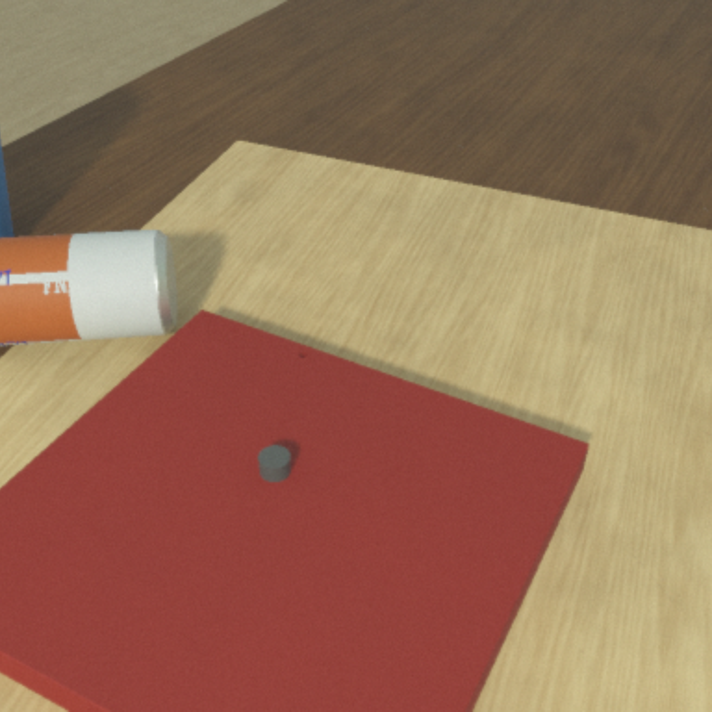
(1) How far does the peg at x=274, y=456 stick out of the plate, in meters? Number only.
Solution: 0.008
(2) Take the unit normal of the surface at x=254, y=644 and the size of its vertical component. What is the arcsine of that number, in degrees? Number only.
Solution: 90
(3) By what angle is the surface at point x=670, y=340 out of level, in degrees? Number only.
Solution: 0
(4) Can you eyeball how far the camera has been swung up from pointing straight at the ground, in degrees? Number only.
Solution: 50
